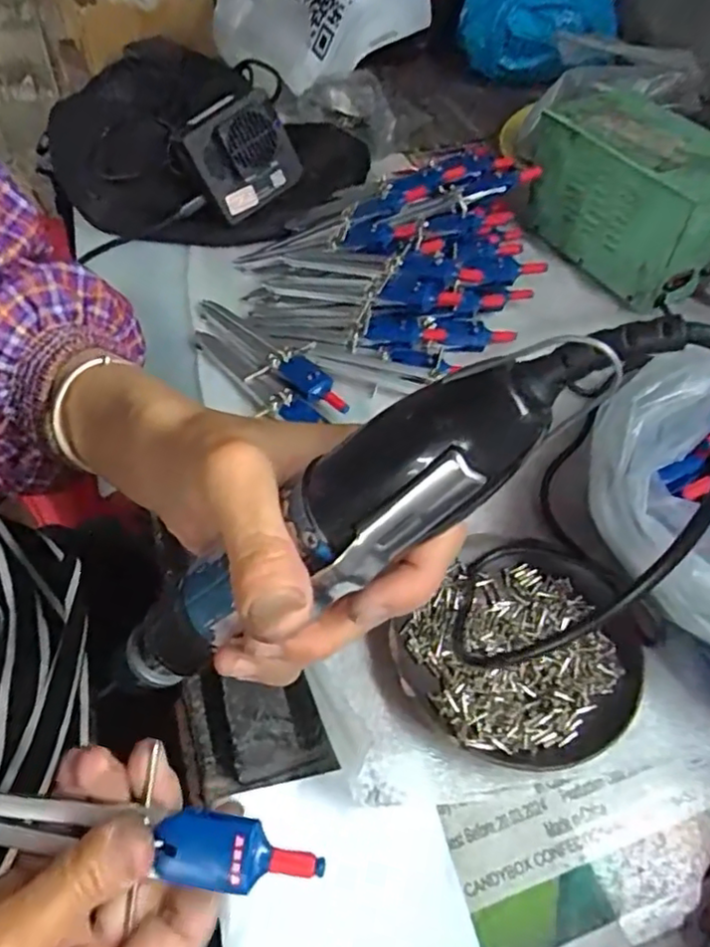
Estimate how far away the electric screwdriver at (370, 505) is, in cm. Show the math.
Edges: (140, 688), (663, 317)
True size parallel to the image plane ~ 19.8 cm
Size in the image = sqrt((663 - 140)**2 + (688 - 317)**2) = 641 px
Focal length ~ 650 px
Distance = focal length * true size / size in the image = 650 * 19.8 / 641 = 20.1 cm
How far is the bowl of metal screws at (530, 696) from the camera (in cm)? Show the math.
Edges: (390, 652), (643, 652)
True size parallel to the image plane ~ 12.4 cm
Size in the image = 643 - 390 = 253 px
Distance = focal length * true size / size in the image = 650 * 12.4 / 253 = 31.9 cm
